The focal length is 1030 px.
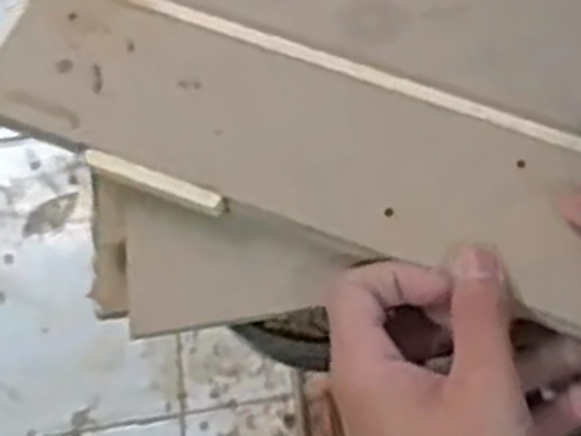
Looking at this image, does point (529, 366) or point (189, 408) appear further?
point (189, 408)

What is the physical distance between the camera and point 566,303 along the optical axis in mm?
370

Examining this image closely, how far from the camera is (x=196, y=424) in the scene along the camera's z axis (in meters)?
0.928

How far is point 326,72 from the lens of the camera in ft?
1.349

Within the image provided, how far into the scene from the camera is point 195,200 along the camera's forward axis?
1.317ft

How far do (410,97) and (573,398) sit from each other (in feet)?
0.426

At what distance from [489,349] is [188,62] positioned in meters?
0.174

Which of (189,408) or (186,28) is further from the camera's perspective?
(189,408)

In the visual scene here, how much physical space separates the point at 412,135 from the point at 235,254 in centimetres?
8.2

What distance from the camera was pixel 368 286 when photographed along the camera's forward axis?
37.4 cm

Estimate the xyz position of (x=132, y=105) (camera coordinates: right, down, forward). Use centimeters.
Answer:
(-6.3, -4.5, 42.1)

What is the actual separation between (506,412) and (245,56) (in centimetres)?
18.0

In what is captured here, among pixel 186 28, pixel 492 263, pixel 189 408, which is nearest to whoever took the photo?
pixel 492 263

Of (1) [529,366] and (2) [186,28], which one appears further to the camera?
(2) [186,28]

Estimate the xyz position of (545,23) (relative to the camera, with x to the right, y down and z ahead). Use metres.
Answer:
(0.109, -0.083, 0.429)

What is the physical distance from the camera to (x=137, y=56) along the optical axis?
1.408ft

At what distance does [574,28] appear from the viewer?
0.426 meters

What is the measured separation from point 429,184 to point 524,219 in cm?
3.8

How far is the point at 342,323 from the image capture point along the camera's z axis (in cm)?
36.9

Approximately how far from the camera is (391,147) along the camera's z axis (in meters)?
0.398

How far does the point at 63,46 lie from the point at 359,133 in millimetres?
131

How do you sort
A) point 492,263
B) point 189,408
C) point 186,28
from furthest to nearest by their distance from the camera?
point 189,408 → point 186,28 → point 492,263

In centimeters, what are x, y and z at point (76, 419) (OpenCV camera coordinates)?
(-18.4, 17.3, 94.3)
